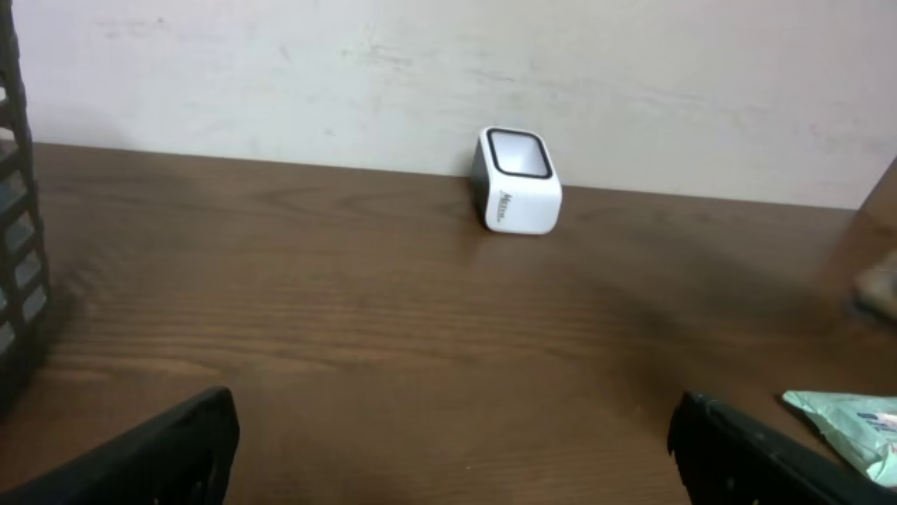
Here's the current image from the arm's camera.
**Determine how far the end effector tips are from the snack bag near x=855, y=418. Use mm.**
401 millimetres

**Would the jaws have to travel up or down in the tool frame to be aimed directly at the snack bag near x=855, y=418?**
down

